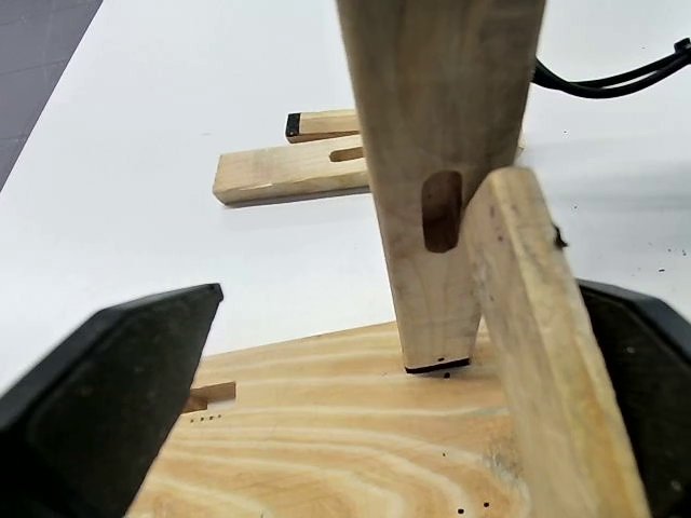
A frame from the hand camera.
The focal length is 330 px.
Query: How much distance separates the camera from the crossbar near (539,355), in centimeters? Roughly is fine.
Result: 6 cm
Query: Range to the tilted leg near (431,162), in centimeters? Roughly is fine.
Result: 7 cm
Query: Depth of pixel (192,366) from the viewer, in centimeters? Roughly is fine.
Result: 8 cm
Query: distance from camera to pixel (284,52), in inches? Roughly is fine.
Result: 13 in
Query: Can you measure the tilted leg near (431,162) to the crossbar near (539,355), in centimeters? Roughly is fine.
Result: 5 cm
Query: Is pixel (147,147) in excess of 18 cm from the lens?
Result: Yes
